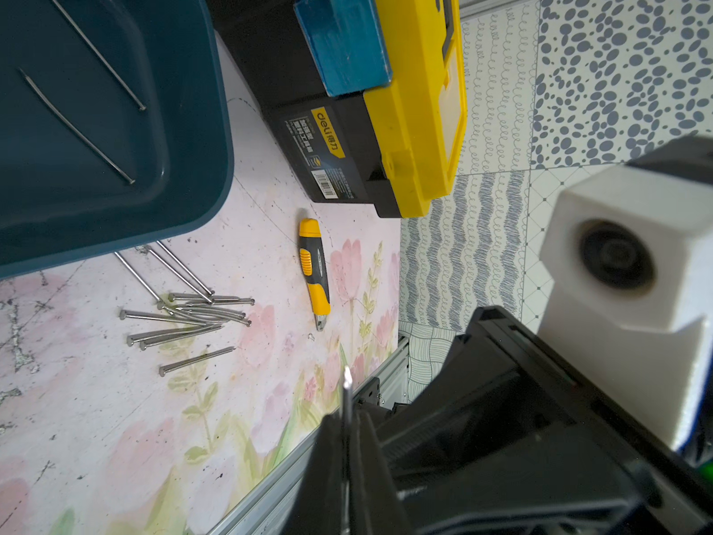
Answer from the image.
**Depth of point column 209, row 43 from the viewer, in meters? Leave out the unit.**
0.188

**Depth of point column 80, row 351 from the viewer, in meters? Leave out the unit.**
0.193

**Depth of point column 305, row 302 from the viewer, in meters? Leave out the unit.**
0.407

